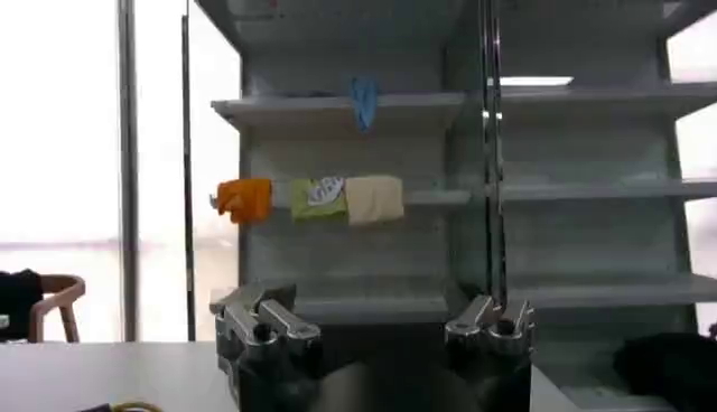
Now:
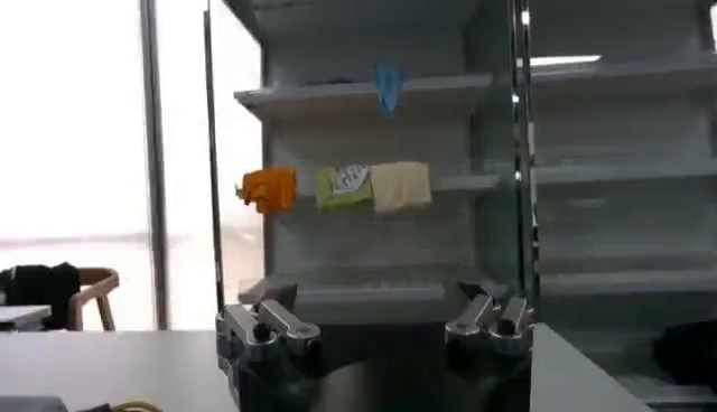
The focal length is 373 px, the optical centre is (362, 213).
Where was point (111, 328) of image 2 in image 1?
[75, 339]
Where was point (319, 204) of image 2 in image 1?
[294, 215]
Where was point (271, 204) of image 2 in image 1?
[246, 214]
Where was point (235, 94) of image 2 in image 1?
[213, 103]
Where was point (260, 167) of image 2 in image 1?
[236, 177]
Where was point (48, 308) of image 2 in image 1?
[6, 318]
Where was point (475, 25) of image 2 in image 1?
[451, 45]
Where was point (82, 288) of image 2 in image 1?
[45, 296]
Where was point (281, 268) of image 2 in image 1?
[256, 277]
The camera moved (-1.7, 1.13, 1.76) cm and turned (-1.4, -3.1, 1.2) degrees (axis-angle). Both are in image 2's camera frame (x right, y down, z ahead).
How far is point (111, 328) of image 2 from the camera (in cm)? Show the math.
Same point in image 1: (75, 339)
Lens distortion: small
Corrected for the turn = (75, 339) rotated by (1.4, 3.1, -1.2) degrees = (110, 330)
Shift in y = 330 − 328 = 2 px, too small to triangulate
Estimated depth ≈ 164.0 cm
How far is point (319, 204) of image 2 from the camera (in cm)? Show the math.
Same point in image 1: (294, 215)
Lens distortion: small
Corrected for the turn = (294, 215) rotated by (1.4, 3.1, -1.2) degrees = (315, 207)
Shift in x = 315 − 319 = -4 px, too small to triangulate
Estimated depth ≈ 123.3 cm
